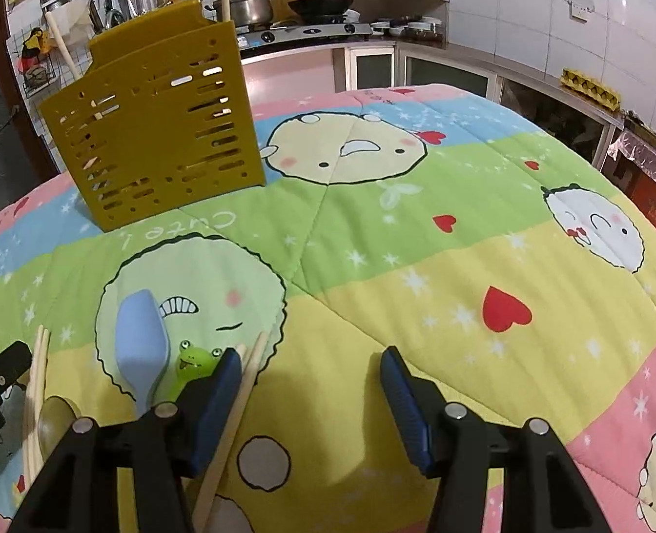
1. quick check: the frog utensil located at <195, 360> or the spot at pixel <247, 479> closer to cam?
The spot at pixel <247, 479>
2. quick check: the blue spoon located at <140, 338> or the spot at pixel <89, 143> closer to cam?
The blue spoon located at <140, 338>
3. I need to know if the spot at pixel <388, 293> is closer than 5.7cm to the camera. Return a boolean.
False
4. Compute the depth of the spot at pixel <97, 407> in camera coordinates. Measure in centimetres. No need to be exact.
10cm
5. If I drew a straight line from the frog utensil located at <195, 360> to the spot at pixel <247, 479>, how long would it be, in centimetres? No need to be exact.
6cm
